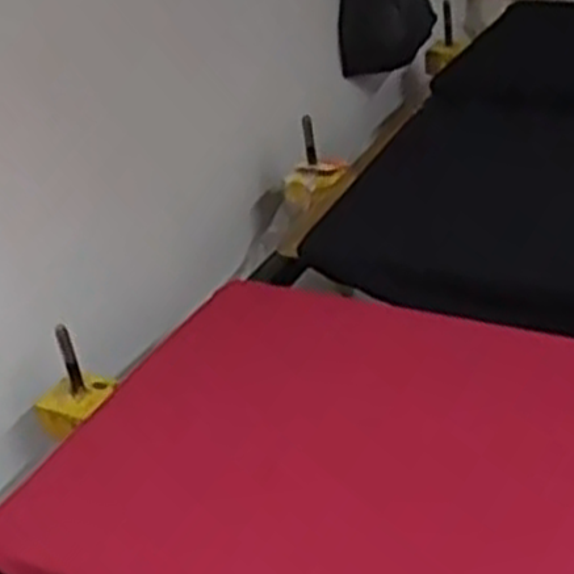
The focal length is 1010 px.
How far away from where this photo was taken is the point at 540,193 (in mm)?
1428

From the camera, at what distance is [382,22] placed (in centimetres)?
150.4

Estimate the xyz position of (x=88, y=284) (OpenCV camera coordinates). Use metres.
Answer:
(-0.259, -0.003, 1.344)

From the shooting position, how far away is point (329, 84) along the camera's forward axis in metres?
1.548

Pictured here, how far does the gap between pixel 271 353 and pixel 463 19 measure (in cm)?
120.6

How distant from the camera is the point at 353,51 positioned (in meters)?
1.554

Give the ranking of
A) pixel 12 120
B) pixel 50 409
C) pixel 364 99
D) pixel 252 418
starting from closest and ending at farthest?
pixel 252 418
pixel 50 409
pixel 12 120
pixel 364 99

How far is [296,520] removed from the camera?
0.739 m

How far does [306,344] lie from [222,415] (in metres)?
0.117

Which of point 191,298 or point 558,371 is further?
point 191,298

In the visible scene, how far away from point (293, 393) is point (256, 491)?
0.367ft

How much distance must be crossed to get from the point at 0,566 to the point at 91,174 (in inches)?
25.65

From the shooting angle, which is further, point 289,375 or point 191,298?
point 191,298

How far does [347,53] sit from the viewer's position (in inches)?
61.34

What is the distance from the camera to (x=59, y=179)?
4.284ft

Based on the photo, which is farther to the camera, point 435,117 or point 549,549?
point 435,117

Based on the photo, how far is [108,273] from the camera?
1.359 meters

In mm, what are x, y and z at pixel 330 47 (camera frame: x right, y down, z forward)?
(66, -359, 1534)

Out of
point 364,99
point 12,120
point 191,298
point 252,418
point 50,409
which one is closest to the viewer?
point 252,418

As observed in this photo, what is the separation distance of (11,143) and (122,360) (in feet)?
1.042

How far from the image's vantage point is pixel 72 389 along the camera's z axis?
38.13 inches

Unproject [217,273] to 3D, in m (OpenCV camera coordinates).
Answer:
(-0.098, -0.018, 1.434)

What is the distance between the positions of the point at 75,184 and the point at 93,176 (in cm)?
2.6
